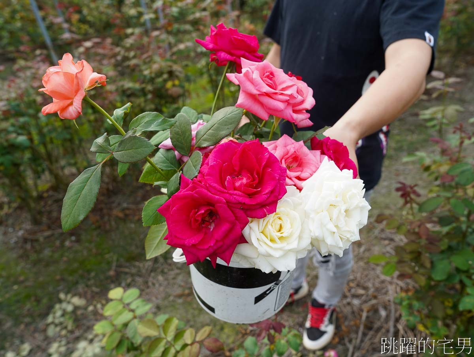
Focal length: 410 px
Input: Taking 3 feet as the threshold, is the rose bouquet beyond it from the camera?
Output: No
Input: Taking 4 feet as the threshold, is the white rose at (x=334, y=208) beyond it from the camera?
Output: No
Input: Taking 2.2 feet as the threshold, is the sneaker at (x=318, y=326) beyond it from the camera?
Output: Yes
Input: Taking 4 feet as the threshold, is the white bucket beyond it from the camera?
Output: No
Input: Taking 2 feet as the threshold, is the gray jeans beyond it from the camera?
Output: Yes
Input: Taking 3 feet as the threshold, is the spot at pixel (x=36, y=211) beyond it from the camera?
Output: Yes
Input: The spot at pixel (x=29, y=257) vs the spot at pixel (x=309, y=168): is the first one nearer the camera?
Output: No
